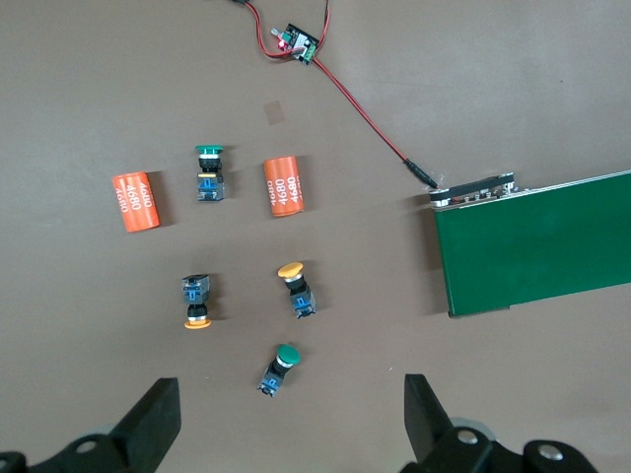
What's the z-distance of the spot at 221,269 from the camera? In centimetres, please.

59.5 centimetres

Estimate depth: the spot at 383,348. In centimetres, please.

61.3 centimetres

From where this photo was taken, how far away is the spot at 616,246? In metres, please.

0.498 metres

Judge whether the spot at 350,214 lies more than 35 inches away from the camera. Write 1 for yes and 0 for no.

0

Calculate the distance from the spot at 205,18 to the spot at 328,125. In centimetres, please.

22.3 centimetres

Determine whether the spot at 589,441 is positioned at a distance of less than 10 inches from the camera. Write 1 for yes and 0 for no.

0

